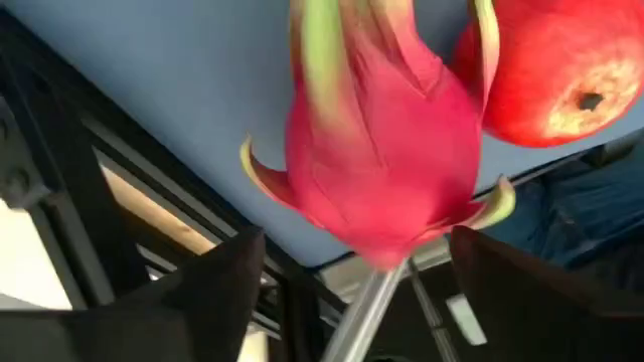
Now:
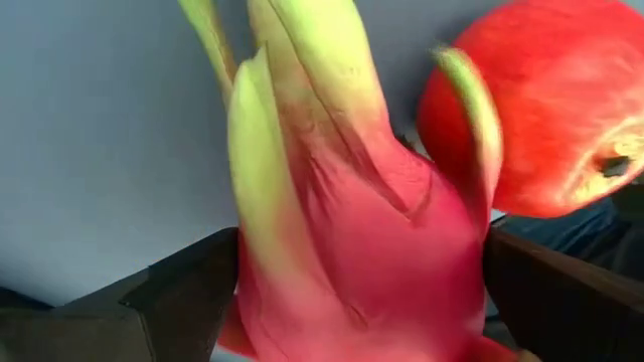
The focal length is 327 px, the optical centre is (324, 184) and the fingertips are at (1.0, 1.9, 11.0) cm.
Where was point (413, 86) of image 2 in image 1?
[446, 38]
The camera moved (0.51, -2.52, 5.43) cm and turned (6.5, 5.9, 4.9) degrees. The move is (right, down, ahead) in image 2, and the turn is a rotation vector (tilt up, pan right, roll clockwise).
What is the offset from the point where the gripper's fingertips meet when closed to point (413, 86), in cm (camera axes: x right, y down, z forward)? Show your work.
Same point in image 1: (446, 38)
Lens distortion: small
Without the rotation = (446, 38) rotated by (-6.5, -5.9, -4.9) degrees = (394, 76)
Shift in x = 394 - 413 = -19 px
Pixels from centre = 394 - 324 = 70 px
Depth = (focal length * move right - pixels from centre * move ahead) / shift = (327 * 0.51 - 70 * 5.43) / (-19) = (166.77 - 380.1) / (-19) = -213.33 / (-19) = 11.2 cm
Right of the camera = (x - centre x) * depth / focal length = (413 - 324) * 11.2 / 327 = 3.0 cm
Down from the camera = (y - centre y) * depth / focal length = (86 - 184) * 11.2 / 327 = -3.4 cm
From the fingertips = (right, down, depth) - fingertips = (3.0, -3.4, 11.2) - (1.0, 1.9, 11.0) = (2.0, -5.3, 0.2) cm
Between the fingers? no
